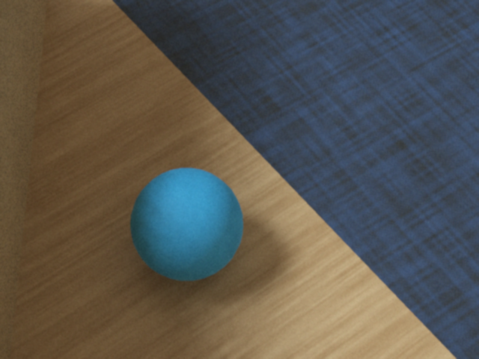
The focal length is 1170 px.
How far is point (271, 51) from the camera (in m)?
0.690
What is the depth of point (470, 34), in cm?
70.0
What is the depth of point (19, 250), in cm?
60.3
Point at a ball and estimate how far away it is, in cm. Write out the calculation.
Position in the image: (186, 224)
Opposite edges: (130, 224), (242, 224)
Size in the image = 242 - 130 = 112 px
Real size ≈ 5.5 cm
Distance from the camera = focal length × real size / size in the image = 1170 × 5.5 / 112 = 57.5 cm
